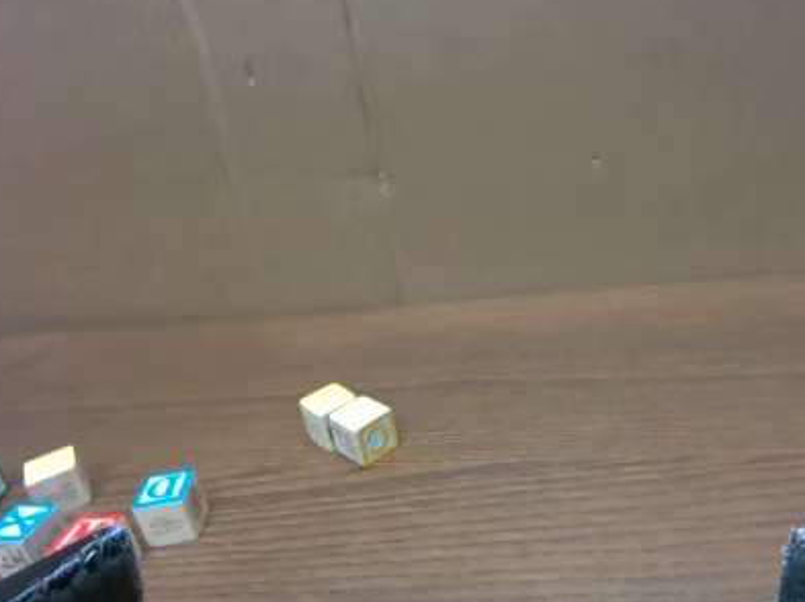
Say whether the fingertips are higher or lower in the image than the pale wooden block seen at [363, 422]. Lower
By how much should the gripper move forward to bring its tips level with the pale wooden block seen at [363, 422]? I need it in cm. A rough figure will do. 29 cm
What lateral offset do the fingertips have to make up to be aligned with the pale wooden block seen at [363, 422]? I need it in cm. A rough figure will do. Left: 6 cm
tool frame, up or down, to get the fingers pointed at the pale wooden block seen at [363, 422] Down
